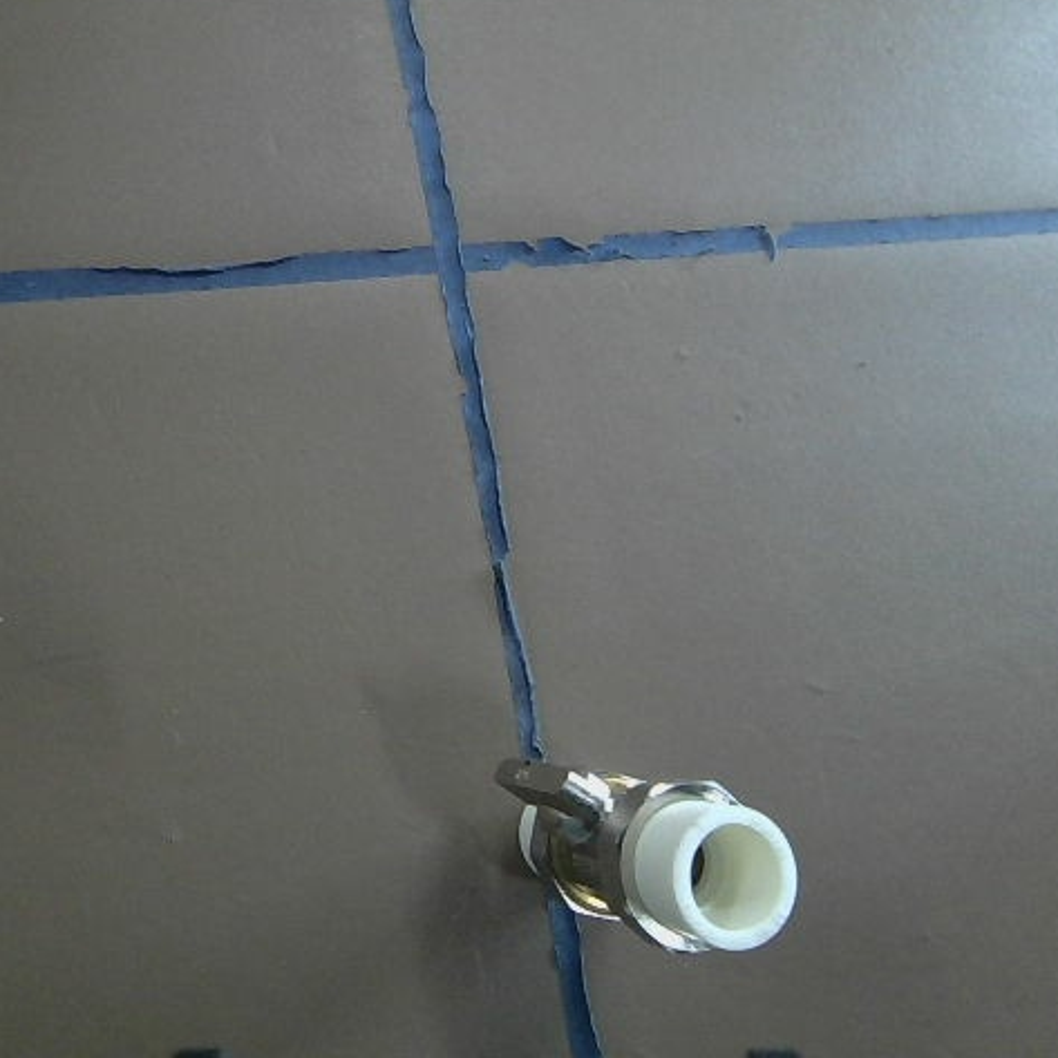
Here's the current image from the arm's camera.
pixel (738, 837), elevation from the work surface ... 9.0 centimeters.
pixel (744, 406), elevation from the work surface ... 0.0 centimeters.
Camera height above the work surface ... 32.3 centimeters.
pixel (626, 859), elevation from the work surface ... 7.9 centimeters.
